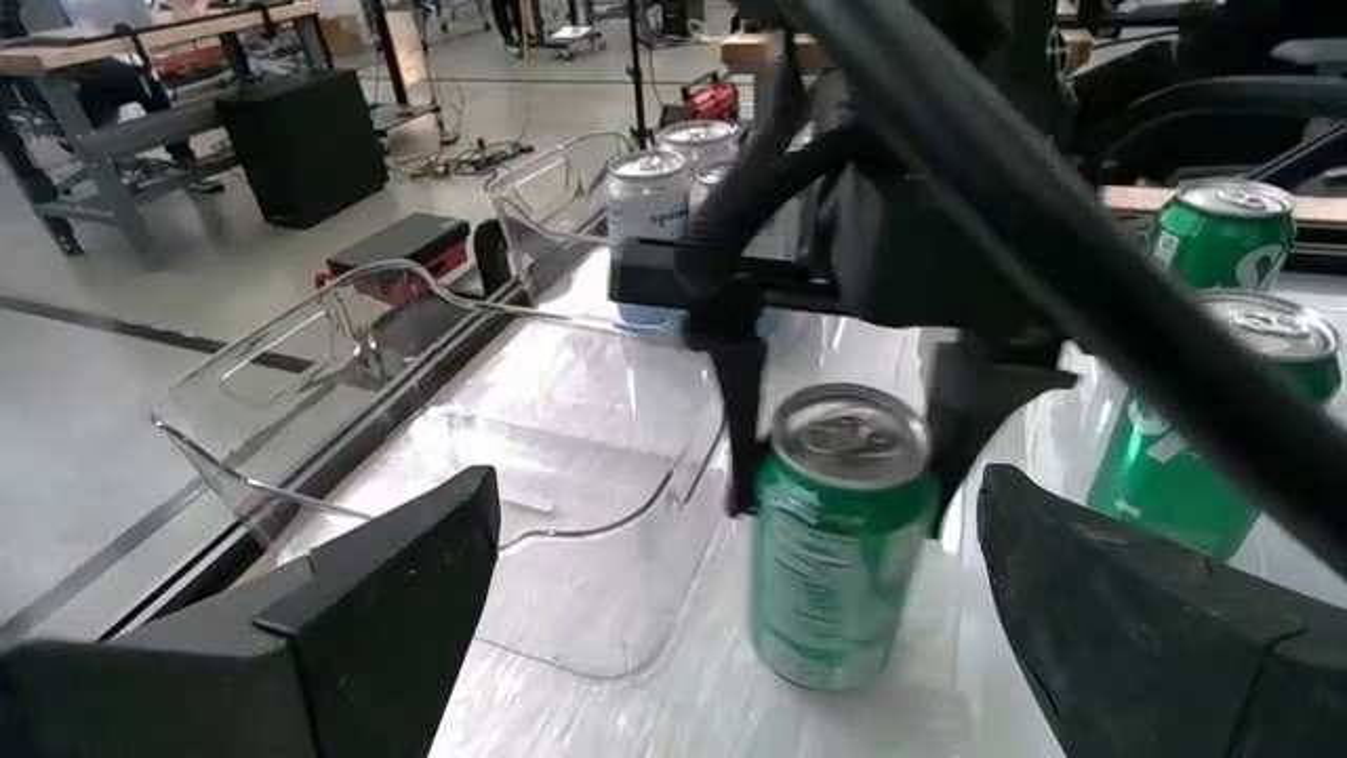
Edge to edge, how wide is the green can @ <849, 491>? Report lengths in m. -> 0.053 m
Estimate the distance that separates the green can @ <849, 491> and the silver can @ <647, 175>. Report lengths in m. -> 0.319 m
